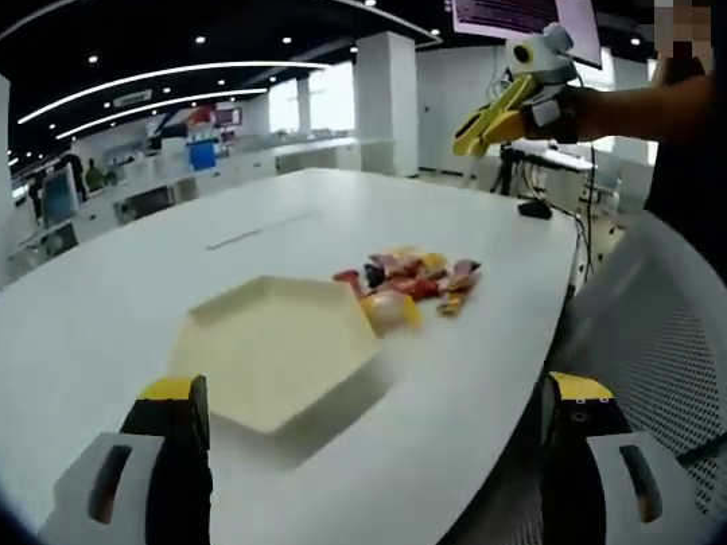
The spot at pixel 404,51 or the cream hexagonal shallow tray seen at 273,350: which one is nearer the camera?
the cream hexagonal shallow tray seen at 273,350
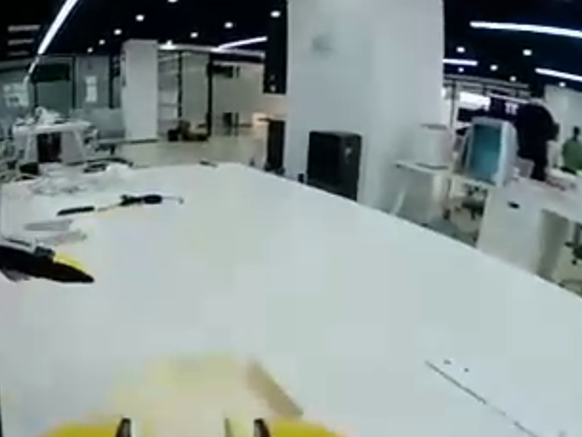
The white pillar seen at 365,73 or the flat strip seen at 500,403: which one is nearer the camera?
the flat strip
